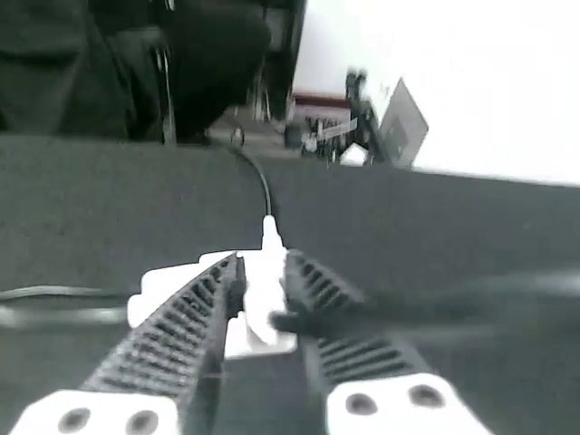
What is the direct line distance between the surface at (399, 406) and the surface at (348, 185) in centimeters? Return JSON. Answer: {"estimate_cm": 23.1}
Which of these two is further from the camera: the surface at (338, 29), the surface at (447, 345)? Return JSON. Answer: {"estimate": "surface at (338, 29)"}
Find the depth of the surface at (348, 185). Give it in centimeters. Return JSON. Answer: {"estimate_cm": 29.5}
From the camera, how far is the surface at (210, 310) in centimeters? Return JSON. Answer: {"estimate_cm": 9.9}
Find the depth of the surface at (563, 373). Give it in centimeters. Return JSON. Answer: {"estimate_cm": 21.3}
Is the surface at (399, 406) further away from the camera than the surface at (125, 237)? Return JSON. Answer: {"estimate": false}
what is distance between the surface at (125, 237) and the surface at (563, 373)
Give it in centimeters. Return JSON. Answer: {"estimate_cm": 25.2}
